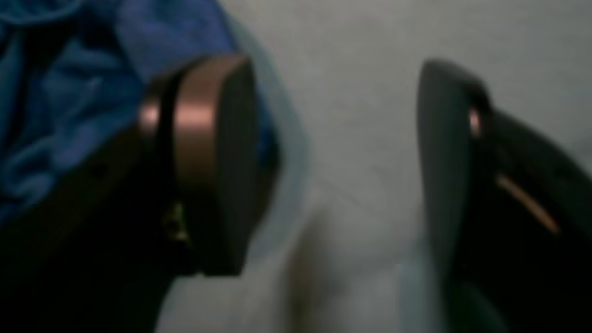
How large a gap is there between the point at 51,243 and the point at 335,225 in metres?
0.10

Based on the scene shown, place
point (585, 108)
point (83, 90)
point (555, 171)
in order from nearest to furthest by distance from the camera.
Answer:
point (555, 171)
point (585, 108)
point (83, 90)

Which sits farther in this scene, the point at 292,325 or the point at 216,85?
the point at 292,325

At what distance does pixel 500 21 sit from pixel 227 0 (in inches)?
4.09

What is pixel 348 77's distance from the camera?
160mm

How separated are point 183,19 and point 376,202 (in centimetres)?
9.7

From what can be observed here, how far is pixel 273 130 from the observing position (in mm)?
176

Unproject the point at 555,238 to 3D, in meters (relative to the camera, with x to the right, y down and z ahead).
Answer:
(0.036, 0.010, 0.069)

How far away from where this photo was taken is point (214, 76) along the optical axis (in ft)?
0.30

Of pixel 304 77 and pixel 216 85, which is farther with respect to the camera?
pixel 304 77

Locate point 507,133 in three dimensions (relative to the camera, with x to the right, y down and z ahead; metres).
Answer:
(0.036, -0.006, 0.086)

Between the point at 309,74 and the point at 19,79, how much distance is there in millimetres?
183

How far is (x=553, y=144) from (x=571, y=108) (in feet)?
0.16

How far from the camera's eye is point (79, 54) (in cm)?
23.8

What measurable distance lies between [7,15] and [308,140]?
0.19 metres

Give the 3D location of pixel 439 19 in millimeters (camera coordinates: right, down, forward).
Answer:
(42, -43, 144)

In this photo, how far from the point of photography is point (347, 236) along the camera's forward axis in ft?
0.52

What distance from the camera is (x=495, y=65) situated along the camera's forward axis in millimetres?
134

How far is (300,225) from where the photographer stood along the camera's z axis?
168 millimetres

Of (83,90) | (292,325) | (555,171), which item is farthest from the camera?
(83,90)

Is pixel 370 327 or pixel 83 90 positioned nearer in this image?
pixel 370 327

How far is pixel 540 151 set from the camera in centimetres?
8.0

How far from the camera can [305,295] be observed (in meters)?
0.17
